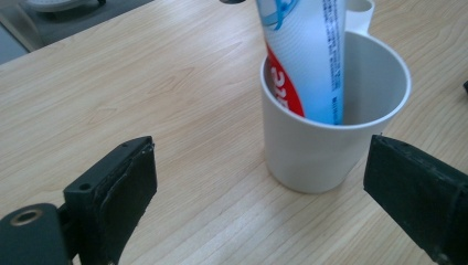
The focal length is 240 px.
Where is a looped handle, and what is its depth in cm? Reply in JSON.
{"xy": [358, 19], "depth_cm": 14.9}
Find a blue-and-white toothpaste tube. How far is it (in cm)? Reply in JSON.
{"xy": [302, 23], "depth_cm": 11.7}
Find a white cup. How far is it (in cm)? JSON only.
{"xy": [314, 150], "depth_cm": 12.9}
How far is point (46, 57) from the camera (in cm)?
33.0
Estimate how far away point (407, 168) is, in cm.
7.3
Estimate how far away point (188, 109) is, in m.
0.252
